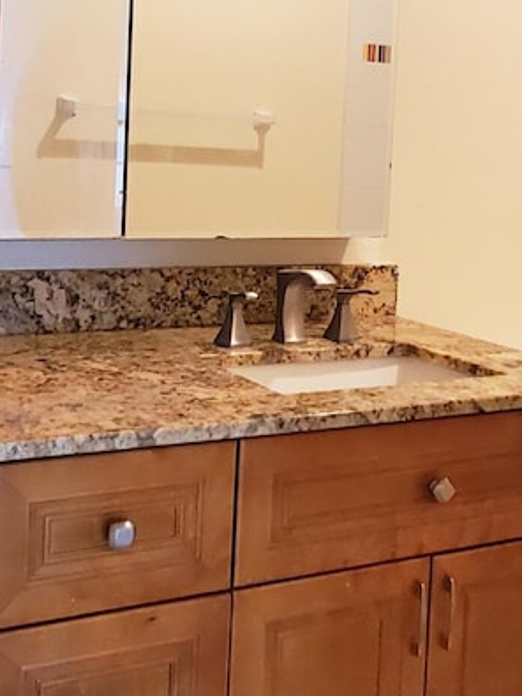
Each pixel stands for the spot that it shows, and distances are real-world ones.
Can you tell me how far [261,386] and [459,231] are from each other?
0.79m

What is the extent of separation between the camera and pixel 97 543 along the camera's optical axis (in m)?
1.36

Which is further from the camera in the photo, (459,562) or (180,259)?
(180,259)

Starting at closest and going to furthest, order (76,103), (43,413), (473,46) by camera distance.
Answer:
(43,413) → (76,103) → (473,46)

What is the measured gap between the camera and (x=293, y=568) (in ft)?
4.90

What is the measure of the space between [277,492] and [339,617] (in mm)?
207

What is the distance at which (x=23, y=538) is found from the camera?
1.32 meters

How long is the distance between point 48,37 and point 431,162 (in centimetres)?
78

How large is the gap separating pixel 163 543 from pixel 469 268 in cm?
107

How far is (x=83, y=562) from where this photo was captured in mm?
1356

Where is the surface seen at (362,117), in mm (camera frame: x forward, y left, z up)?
(2040, -183, 418)

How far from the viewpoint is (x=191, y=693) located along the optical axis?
1449 mm

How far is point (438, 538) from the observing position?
1.61 meters

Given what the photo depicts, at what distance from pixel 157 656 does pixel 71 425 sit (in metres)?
0.30

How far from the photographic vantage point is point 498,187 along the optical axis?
7.34 feet

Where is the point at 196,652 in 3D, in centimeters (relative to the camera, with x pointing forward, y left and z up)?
(144, 8, -37)

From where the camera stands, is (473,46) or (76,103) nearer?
(76,103)

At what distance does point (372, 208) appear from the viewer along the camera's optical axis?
6.78ft

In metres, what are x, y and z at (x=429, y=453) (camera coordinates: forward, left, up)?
(1.57, -0.23, -0.14)

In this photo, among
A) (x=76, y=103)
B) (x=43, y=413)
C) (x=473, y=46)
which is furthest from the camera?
(x=473, y=46)

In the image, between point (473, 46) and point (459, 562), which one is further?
point (473, 46)

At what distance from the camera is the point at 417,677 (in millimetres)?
1621

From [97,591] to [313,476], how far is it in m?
0.30
